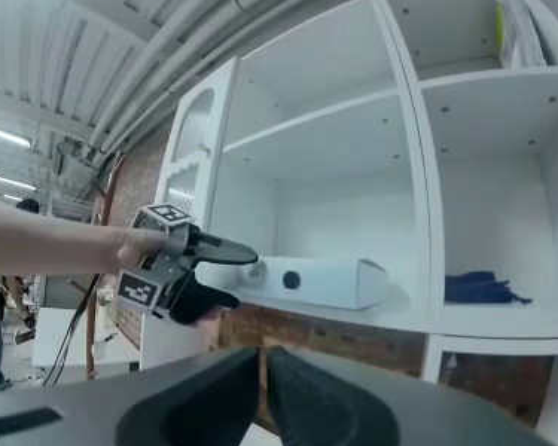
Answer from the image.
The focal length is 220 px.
| point-to-point distance the box at (x=322, y=280)–pixel (x=319, y=124) | 27.3 cm. |
| the box at (x=322, y=280) vs pixel (x=103, y=133) closest | The box at (x=322, y=280). |
| front-most of pixel (x=155, y=43), pixel (x=432, y=312) | Pixel (x=432, y=312). |
| depth to pixel (x=131, y=173) | 195.3 cm. |
